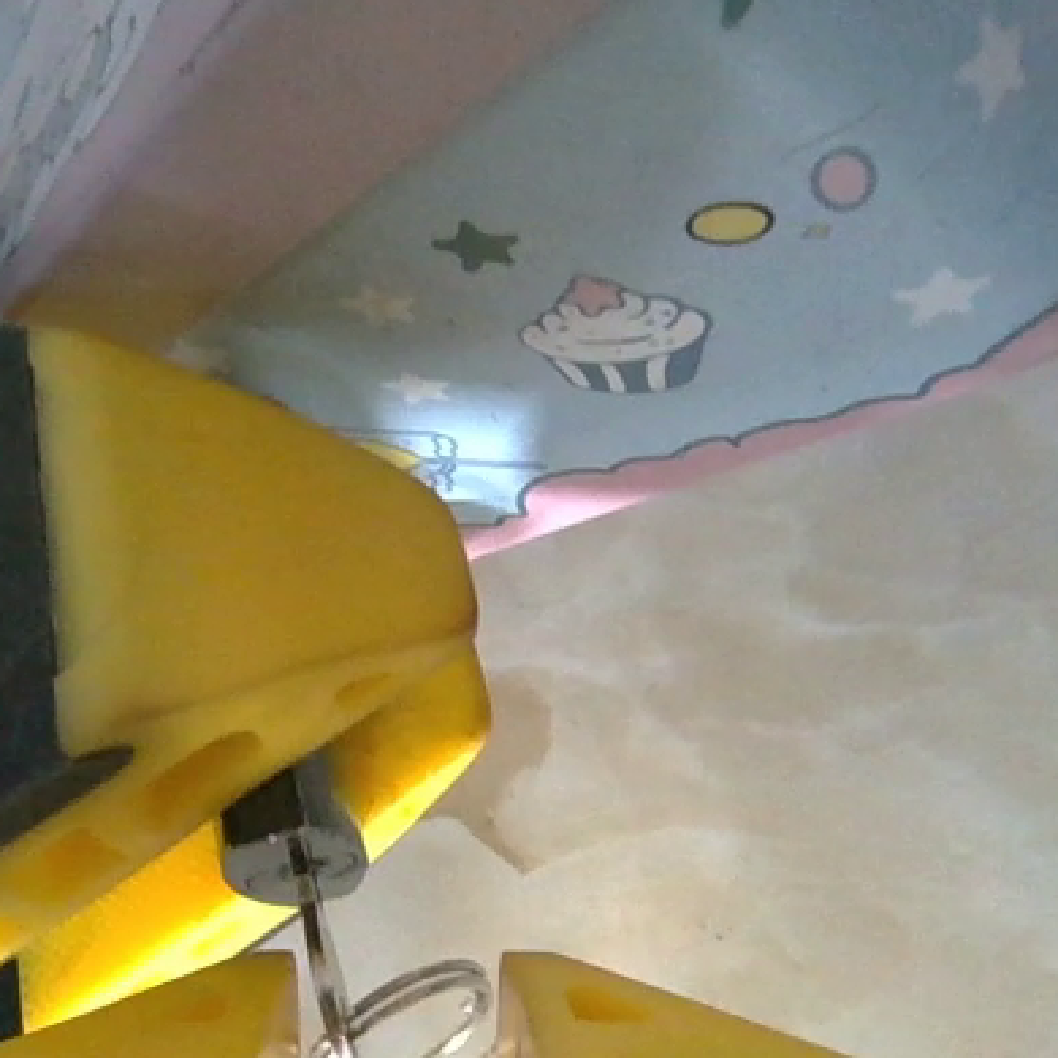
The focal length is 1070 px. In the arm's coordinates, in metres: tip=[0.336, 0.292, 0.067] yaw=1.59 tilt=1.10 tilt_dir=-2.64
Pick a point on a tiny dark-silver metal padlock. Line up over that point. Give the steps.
Tiny dark-silver metal padlock: pixel (288, 839)
Where the gripper would land: (401, 1006)
Error right in the picture ≈ -0.006 m
Error up in the picture ≈ 0.014 m
Picture right, in the arm's axes = (cos(yaw), sin(yaw)) = (cos(1.59), sin(1.59)) = (-0.019, 1.000)
Picture up, in the arm's axes = (-sin(yaw), cos(yaw)) = (-1.000, -0.019)
Move = error right × picture right + error up × picture up = -0.006 × (-0.019, 1.000) + 0.014 × (-1.000, -0.019) = (-0.014, -0.006) m
Target = tip + move = (0.336, 0.292) + (-0.014, -0.006) = (0.322, 0.286) m
Length of the move = √((-0.014)² + (-0.006)²) = 0.015 m
Lined up already (within 0.02 m)? 0.015 < 0.02, so yes
